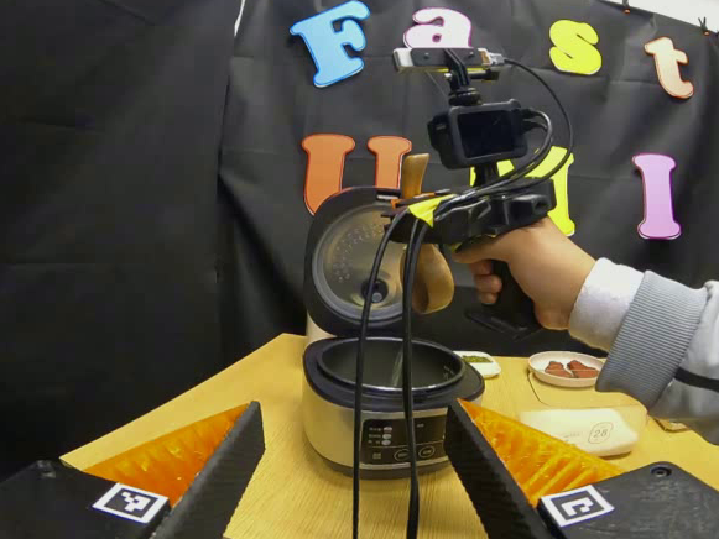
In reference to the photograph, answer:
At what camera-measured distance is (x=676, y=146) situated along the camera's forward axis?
86.2 centimetres

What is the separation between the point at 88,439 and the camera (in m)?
0.764

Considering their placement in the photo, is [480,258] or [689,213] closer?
[480,258]

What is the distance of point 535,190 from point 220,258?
101.5 centimetres

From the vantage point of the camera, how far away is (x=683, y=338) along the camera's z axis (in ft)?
0.670

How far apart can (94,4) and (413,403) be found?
44.77 inches

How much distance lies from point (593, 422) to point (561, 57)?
3.732 ft

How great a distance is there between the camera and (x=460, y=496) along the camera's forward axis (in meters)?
0.384

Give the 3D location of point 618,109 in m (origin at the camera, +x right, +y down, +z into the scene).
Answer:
(0.787, -0.535, 0.917)

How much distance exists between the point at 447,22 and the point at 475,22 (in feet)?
0.307

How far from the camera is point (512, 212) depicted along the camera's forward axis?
28.1 cm

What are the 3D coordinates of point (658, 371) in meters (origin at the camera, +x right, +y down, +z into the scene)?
(0.210, 0.089, 0.213)

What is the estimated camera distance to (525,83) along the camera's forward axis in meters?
0.978

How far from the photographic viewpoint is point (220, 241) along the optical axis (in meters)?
1.121

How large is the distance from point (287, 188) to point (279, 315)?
1.384 ft

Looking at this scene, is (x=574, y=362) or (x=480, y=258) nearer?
(x=480, y=258)

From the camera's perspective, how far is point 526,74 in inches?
38.26

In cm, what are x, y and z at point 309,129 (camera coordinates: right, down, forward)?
(-14.8, -46.3, 108.2)

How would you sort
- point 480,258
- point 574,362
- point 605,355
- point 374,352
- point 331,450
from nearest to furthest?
point 480,258 → point 331,450 → point 374,352 → point 574,362 → point 605,355

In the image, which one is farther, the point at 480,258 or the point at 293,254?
the point at 293,254

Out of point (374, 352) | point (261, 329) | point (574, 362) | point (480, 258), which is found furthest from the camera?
point (261, 329)

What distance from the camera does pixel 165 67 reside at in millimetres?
838

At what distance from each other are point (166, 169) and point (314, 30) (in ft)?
2.278
